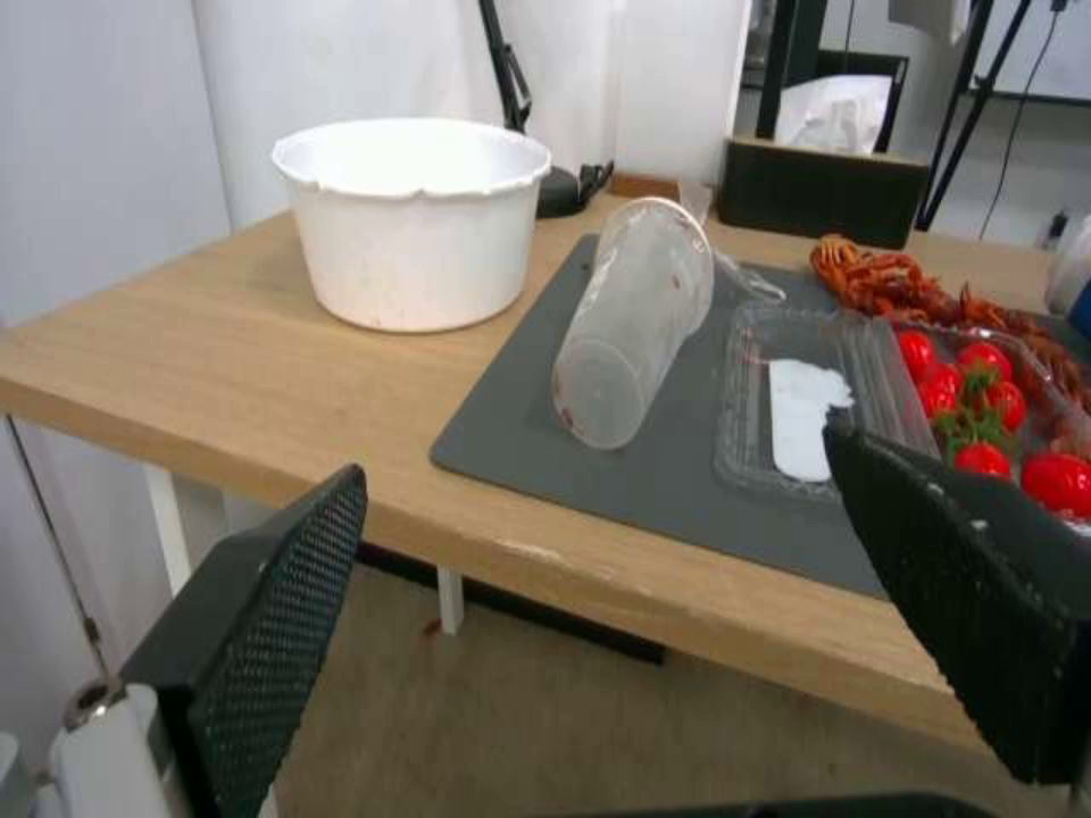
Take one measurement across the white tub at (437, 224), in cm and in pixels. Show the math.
Physical size ≈ 18.0 cm
Edges: (298, 224), (533, 224)
Apparent size = 533 - 298 = 235 px
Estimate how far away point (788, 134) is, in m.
0.708
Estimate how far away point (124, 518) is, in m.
1.110
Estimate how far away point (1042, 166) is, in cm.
235.7
